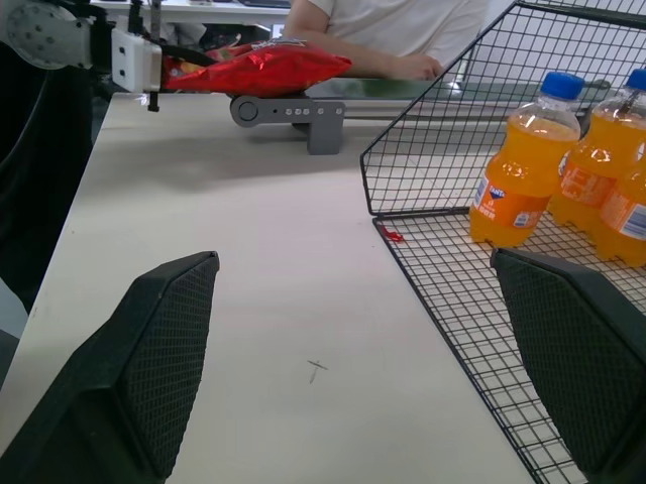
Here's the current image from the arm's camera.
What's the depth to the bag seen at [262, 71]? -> 445 millimeters.
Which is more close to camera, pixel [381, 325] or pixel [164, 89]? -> Pixel [381, 325].
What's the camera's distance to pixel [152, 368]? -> 65 millimeters.
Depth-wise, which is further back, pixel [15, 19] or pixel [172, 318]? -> Pixel [15, 19].
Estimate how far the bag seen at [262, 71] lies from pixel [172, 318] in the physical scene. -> 427 millimeters.
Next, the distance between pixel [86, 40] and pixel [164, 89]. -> 80 millimeters.
